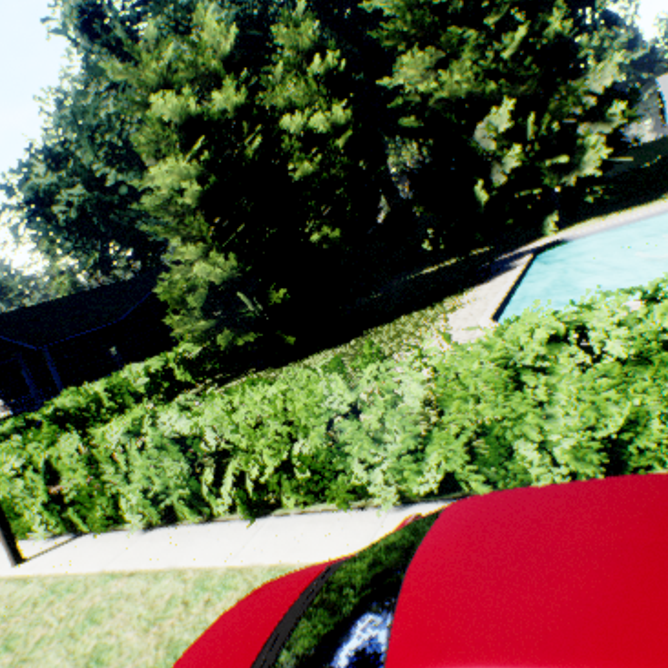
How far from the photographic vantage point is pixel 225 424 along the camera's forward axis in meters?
7.74

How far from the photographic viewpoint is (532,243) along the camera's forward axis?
34.4m

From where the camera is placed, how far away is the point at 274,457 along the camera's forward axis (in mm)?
7558

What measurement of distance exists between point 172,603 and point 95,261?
1811 inches

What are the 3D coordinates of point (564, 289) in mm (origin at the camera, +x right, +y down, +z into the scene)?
(10984, -2110, 29357)

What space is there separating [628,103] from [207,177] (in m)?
27.3

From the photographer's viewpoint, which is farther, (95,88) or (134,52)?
(95,88)

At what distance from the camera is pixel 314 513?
24.4 feet

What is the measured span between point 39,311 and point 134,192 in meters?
16.1

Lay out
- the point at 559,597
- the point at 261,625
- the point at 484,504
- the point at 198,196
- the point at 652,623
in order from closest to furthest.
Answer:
the point at 652,623, the point at 559,597, the point at 484,504, the point at 261,625, the point at 198,196

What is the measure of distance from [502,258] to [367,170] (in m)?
9.11

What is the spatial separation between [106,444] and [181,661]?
17.9 feet

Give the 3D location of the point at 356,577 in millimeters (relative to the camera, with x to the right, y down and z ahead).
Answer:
(117, 1399, 3320)

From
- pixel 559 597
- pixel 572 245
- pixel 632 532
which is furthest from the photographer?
pixel 572 245

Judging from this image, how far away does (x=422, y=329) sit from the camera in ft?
61.4

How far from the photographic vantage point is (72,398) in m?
16.2

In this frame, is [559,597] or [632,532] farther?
[632,532]

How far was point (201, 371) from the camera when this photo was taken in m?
21.4

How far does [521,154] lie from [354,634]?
34.0 meters

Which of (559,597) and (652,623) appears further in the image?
(559,597)

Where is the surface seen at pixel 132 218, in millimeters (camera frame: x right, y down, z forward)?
(-14837, -8408, 41740)

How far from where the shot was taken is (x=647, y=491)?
110 inches

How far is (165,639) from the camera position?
5588 mm
